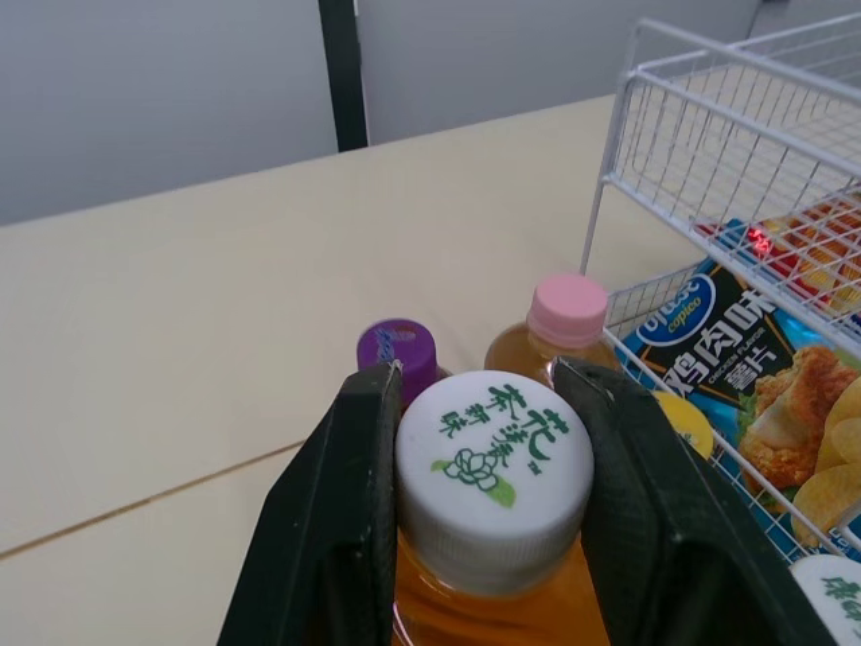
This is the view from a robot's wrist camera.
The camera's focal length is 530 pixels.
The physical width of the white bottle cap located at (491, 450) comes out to 2.7 cm.
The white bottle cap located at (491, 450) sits 7.7 cm from the camera.
